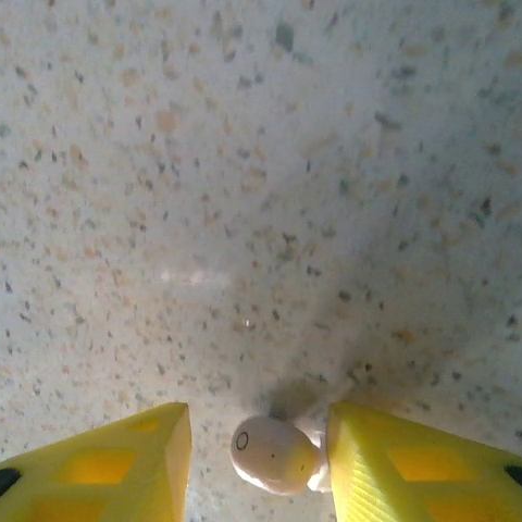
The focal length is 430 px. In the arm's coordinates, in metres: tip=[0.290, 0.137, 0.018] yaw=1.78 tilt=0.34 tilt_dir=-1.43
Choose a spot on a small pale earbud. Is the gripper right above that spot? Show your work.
Small pale earbud: at (275, 457)
Spot straight below the gripper: (258, 423)
Offset right in the image ≈ 0.005 m
Offset up in the image ≈ -0.005 m
Image right, in the arm's axes = (cos(yaw), sin(yaw)) = (cos(1.78), sin(1.78)) = (-0.208, 0.978)
Image up, in the arm's axes = (-sin(yaw), cos(yaw)) = (-0.978, -0.208)
Move = offset right × image right + offset up × image up = 0.005 × (-0.208, 0.978) + (-0.005) × (-0.978, -0.208) = (0.004, 0.006) m
Goal = tip + move = (0.290, 0.137) + (0.004, 0.006) = (0.294, 0.143) m
Length of the move = √(0.004² + 0.006²) = 0.007 m
Lined up (within 0.02 m)? 0.007 < 0.02, so yes
